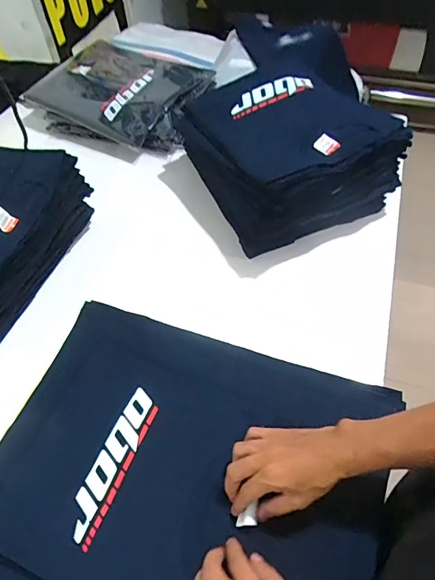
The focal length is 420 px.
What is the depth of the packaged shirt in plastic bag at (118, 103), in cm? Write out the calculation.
Endpoints: (23, 94), (182, 140)
True span ≈ 39.0 cm
Span in the image = √((182 − 23)² + (140 − 94)²) = 166 px
Depth = focal length × true span ÷ span in the image = 420 × 39.0 ÷ 166 = 98.7 cm
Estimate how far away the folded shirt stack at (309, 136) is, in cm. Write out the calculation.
Endpoints: (240, 18), (358, 219)
True span ≈ 43.9 cm
Span in the image = √((358 − 240)² + (219 − 18)²) = 233 px
Depth = focal length × true span ÷ span in the image = 420 × 43.9 ÷ 233 = 79.1 cm
